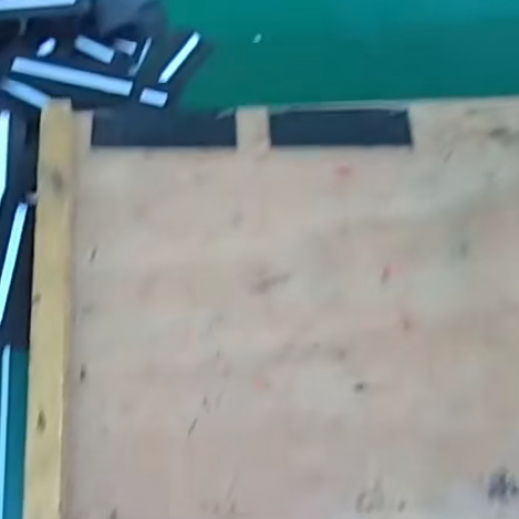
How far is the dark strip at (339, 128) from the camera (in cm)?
47.0
